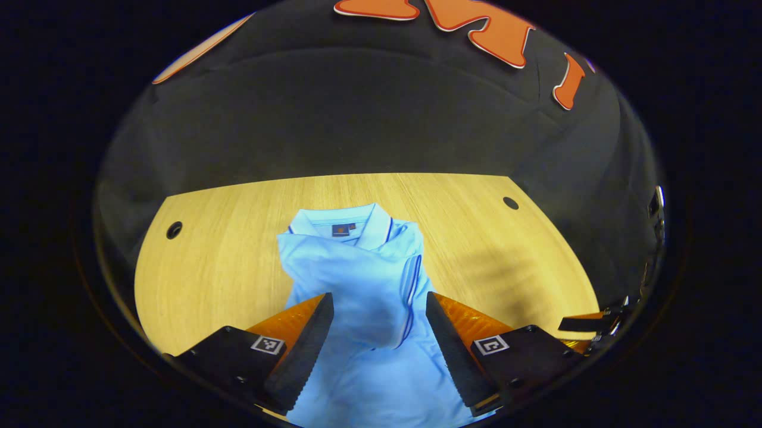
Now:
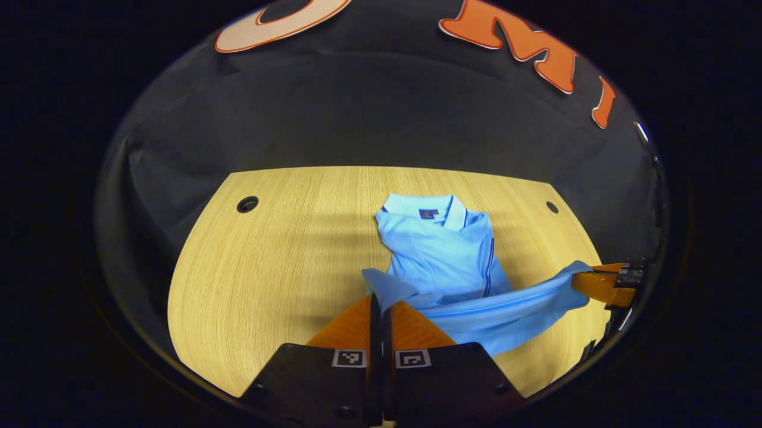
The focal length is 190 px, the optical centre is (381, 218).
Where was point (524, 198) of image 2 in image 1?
[474, 196]
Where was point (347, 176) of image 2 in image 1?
[262, 192]
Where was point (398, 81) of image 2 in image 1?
[298, 80]
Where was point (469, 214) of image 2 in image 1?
[394, 224]
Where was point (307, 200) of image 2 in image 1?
[222, 222]
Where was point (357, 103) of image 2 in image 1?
[257, 112]
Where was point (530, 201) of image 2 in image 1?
[482, 198]
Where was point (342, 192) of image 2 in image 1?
[253, 211]
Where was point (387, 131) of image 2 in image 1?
[294, 137]
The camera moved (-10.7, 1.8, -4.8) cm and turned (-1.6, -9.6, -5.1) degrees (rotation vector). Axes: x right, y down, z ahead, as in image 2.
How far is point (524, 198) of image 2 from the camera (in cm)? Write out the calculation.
In image 1: (474, 196)
Lens distortion: too large to triangulate
Estimated depth ≈ 43.3 cm
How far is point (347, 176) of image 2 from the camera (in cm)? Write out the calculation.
In image 1: (262, 192)
Lens distortion: too large to triangulate
Estimated depth ≈ 43.2 cm
